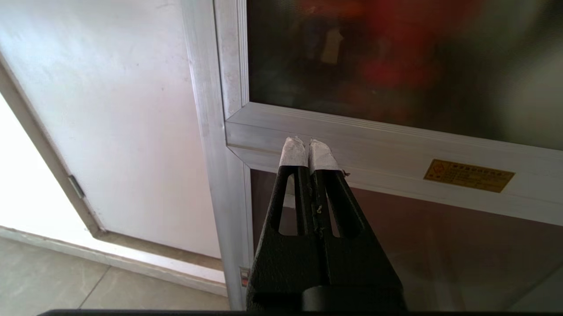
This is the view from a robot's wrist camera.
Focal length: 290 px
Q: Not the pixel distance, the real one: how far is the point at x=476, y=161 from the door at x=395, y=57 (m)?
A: About 0.151 m, straight-line.
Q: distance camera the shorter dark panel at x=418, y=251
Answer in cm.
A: The shorter dark panel at x=418, y=251 sits about 43.2 cm away.
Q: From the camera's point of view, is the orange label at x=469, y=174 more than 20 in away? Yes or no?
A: no
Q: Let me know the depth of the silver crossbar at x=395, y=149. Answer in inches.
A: About 13.0 in from the camera.
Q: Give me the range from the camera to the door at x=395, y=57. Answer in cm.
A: Estimated at 27.3 cm.
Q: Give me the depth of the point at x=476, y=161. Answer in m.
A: The camera is 0.314 m from the point at x=476, y=161.
